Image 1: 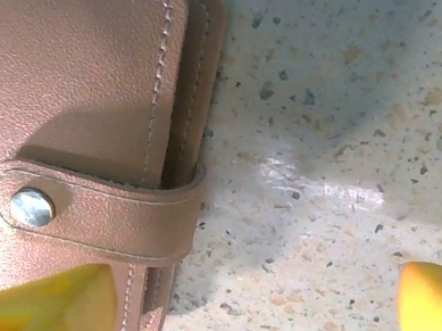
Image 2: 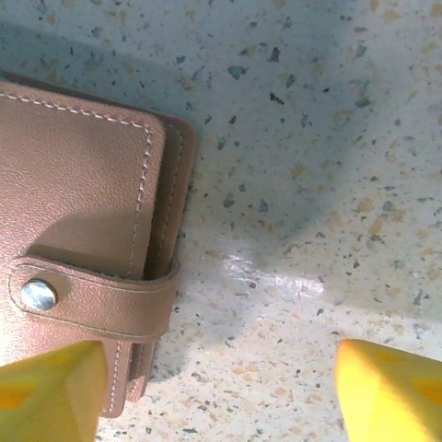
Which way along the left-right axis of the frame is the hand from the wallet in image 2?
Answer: right
